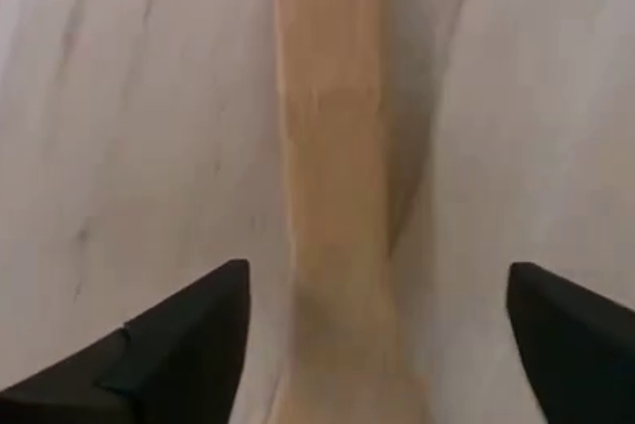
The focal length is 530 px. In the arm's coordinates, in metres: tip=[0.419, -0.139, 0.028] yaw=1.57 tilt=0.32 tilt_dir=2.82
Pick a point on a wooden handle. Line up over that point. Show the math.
Wooden handle: at (334, 213)
Where the gripper would land: (367, 280)
Error right in the image ≈ -0.008 m
Error up in the image ≈ 0.016 m
Image right, in the arm's axes = (cos(yaw), sin(yaw)) = (cos(1.57), sin(1.57)) = (0.001, 1.000)
Image up, in the arm's axes = (-sin(yaw), cos(yaw)) = (-1.000, 0.001)
Move = error right × image right + error up × image up = -0.008 × (0.001, 1.000) + 0.016 × (-1.000, 0.001) = (-0.016, -0.008) m
Target = tip + move = (0.419, -0.139) + (-0.016, -0.008) = (0.403, -0.147) m
Distance to move = √((-0.016)² + (-0.008)²) = 0.018 m
Lined up already (within 0.02 m)? 0.018 < 0.02, so yes
